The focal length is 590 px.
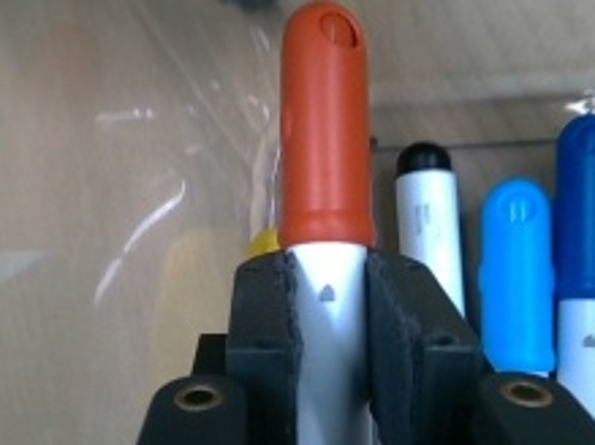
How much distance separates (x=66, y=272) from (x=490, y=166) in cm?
12.7

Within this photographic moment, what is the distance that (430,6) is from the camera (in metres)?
0.18

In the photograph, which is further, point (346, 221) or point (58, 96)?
point (58, 96)

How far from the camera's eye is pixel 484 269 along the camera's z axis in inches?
5.86

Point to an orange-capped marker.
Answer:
(324, 137)

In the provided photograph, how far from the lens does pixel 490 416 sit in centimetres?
6.6

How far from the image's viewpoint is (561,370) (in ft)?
0.47

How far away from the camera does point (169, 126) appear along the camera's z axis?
18.0cm

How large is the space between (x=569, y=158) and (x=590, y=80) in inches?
1.37

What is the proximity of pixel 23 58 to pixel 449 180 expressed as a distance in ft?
0.45

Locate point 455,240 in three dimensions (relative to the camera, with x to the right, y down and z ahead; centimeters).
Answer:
(3.9, 0.5, 14.9)

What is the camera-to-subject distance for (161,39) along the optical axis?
186 millimetres

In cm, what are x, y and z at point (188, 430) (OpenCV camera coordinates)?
(-1.2, 2.2, 6.2)

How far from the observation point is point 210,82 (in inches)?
7.15

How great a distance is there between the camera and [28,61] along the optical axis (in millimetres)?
189

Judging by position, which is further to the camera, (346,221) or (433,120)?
(433,120)

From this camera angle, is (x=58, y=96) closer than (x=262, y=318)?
No

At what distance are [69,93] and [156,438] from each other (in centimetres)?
15.1
